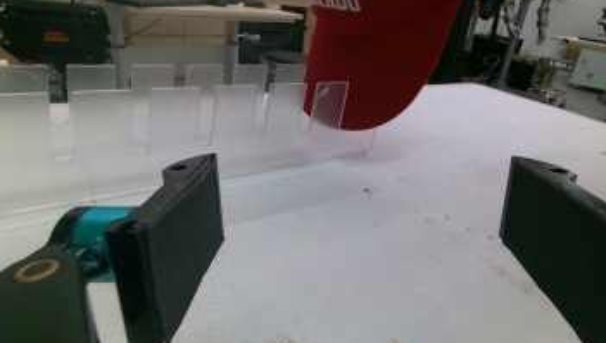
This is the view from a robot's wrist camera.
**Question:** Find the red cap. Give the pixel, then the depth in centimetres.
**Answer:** x=391, y=30, 26.4 centimetres

